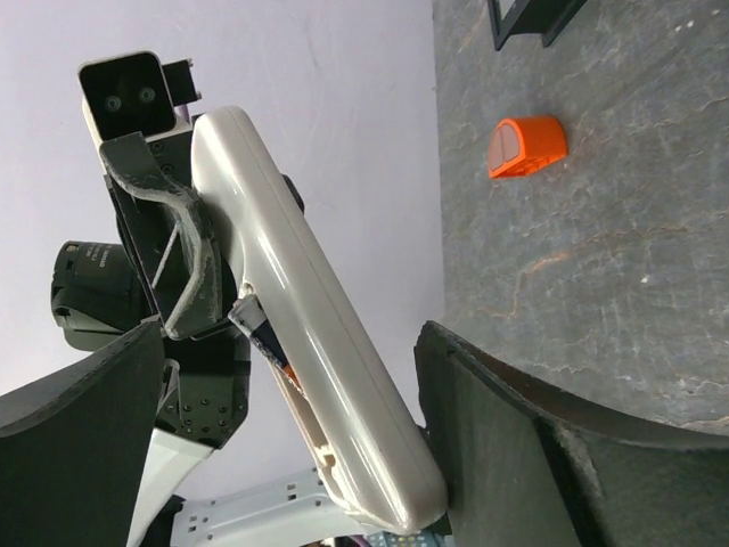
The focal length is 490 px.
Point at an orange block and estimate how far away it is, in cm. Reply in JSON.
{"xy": [526, 147], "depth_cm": 34.7}
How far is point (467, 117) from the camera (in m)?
0.523
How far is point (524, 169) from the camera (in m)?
0.382
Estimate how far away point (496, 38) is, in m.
0.357
